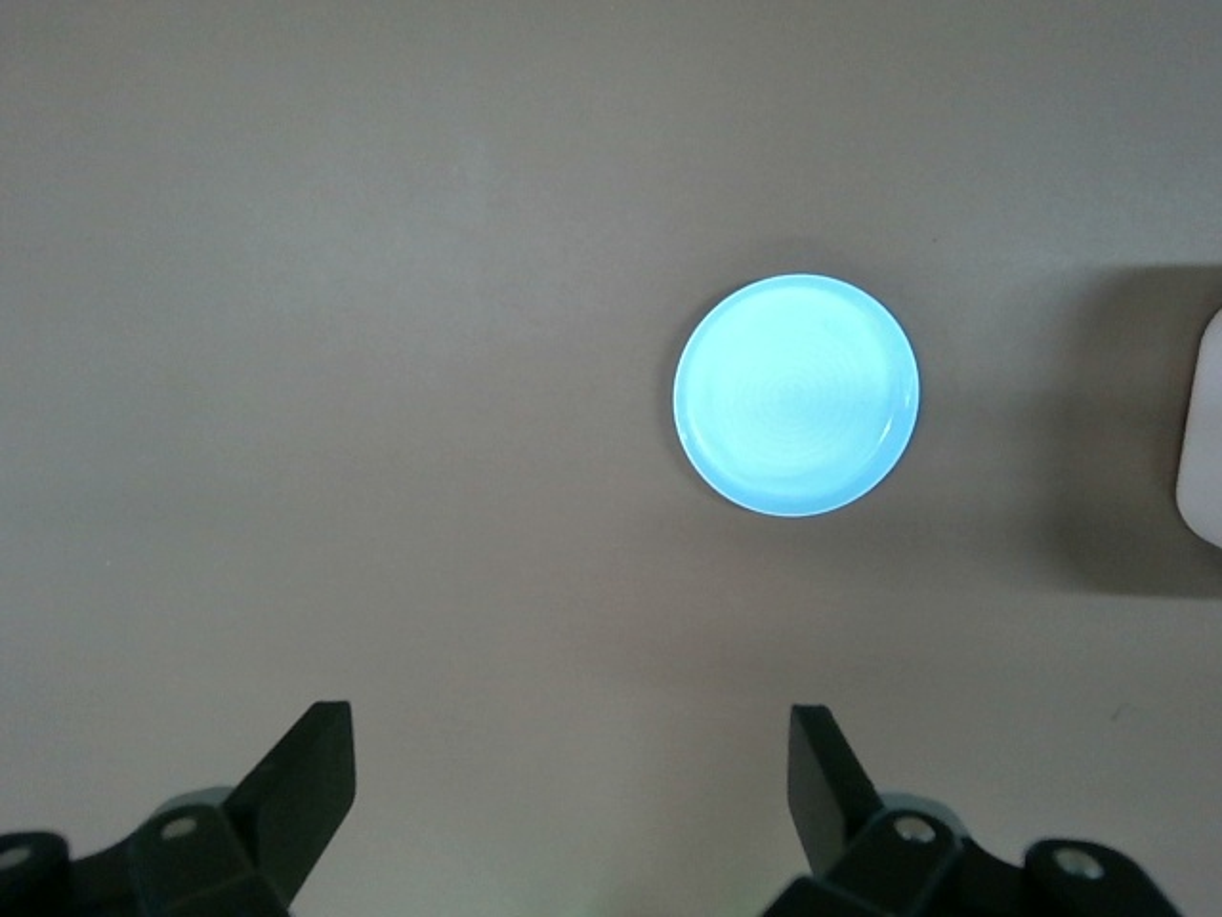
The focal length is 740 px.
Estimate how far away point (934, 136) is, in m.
0.54
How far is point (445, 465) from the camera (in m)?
0.62
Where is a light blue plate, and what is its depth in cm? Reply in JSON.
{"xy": [795, 381], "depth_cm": 57.7}
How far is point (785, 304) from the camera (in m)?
0.57
